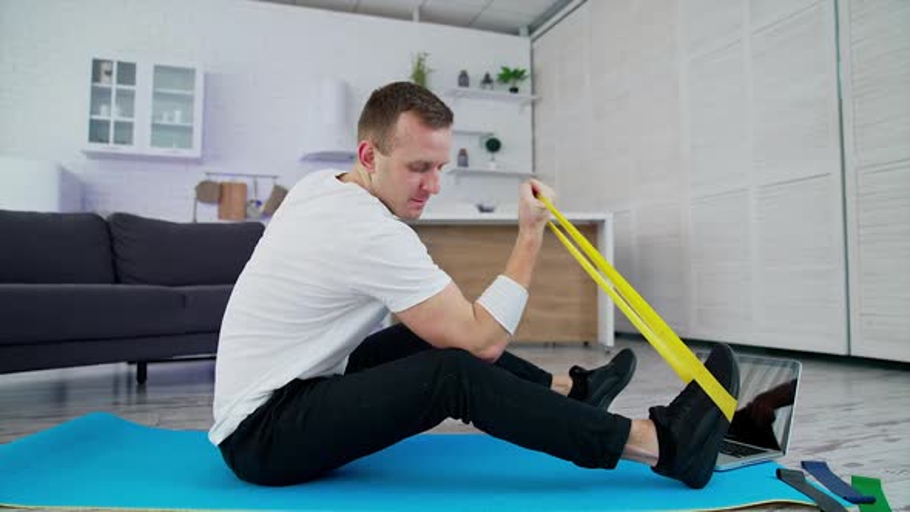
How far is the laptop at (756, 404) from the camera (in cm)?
147.4
